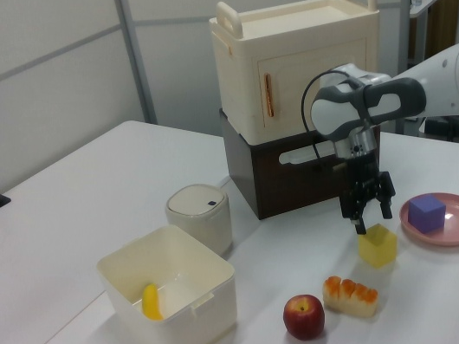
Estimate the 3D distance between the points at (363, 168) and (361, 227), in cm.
12.4
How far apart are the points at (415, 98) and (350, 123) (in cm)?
14.2
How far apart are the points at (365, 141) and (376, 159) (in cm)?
5.4
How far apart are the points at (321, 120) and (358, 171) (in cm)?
18.1
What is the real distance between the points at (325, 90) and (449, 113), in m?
0.235
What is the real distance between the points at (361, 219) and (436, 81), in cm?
39.2
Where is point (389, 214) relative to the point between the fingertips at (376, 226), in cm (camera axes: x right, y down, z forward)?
3.2, -2.5, 1.9
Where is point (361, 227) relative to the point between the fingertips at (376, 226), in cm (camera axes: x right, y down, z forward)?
-3.8, -0.1, -3.8
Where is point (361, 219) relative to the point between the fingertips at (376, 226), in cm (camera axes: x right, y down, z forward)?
-3.9, -1.8, -4.4
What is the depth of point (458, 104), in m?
0.779
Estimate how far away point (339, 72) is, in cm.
103.9
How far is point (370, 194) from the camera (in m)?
1.104
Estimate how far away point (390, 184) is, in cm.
115.6
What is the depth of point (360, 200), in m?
1.110
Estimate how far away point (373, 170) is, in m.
1.087
